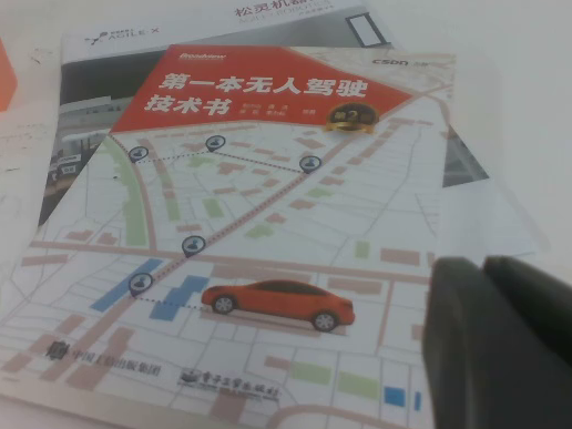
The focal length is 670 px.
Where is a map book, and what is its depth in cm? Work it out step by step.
Position in the image: (223, 283)
Opposite edges: (40, 229), (433, 254)
Size in pixels = sqrt((433 - 40)^2 + (254 - 229)^2) = 394 px
Actual size: about 17.7 cm
Distance from the camera = focal length * actual size / size in pixels = 670 * 17.7 / 394 = 30.1 cm
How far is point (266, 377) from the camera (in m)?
0.244
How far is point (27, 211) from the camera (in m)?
0.358
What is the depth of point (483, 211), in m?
0.305
